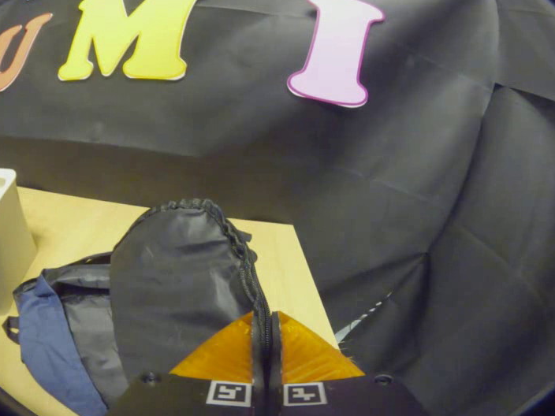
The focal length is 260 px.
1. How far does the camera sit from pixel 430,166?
roughly 58.3 centimetres
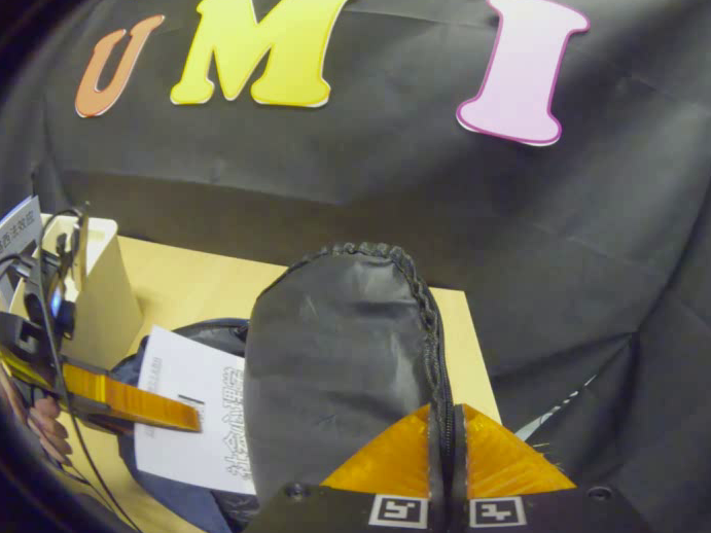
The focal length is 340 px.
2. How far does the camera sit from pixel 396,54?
roughly 44.0 centimetres
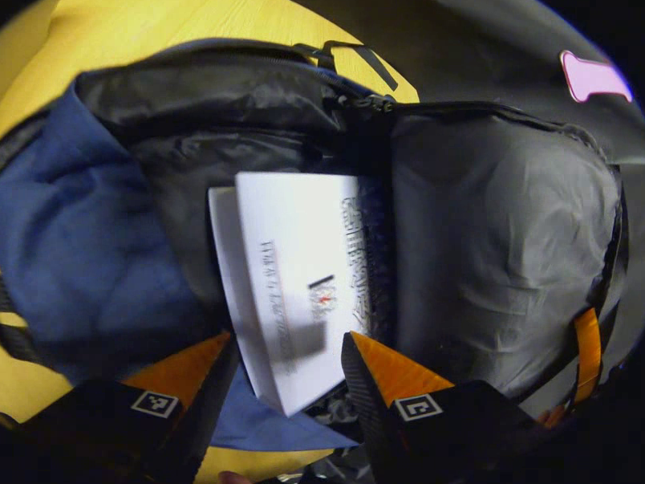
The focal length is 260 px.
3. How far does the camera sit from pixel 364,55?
roughly 28.9 centimetres
